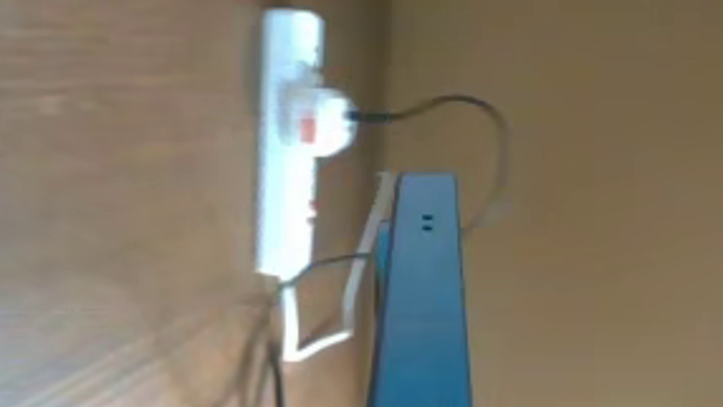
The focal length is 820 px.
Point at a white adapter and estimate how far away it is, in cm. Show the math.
Pixel: (307, 112)
Opposite edges: (302, 269), (310, 12)
Size in pixels = sqrt((310 - 302)**2 + (269 - 12)**2) = 257 px
Actual size ~ 20.6 cm
Distance = focal length * actual size / size in pixels = 820 * 20.6 / 257 = 65.7 cm
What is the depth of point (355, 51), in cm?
84.7
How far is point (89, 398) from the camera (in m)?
0.433
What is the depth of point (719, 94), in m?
0.917
